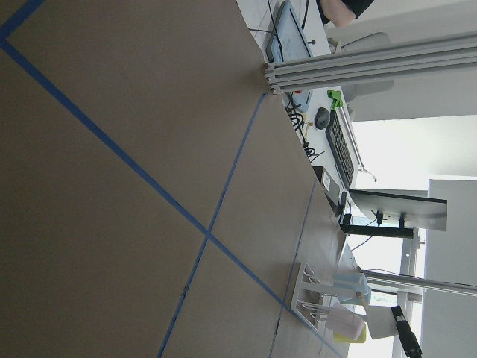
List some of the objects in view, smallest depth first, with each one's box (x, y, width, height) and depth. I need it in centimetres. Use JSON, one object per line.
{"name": "black computer monitor", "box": [266, 0, 46, 113], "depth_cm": 106.7}
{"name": "black computer monitor", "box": [349, 189, 98, 42], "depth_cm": 130.8}
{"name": "black box", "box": [313, 166, 27, 45], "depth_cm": 133.1}
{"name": "black computer mouse", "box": [315, 107, 15, 23], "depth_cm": 134.5}
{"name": "black keyboard", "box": [326, 110, 28, 80], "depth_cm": 150.5}
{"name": "green object", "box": [327, 90, 17, 20], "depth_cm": 152.4}

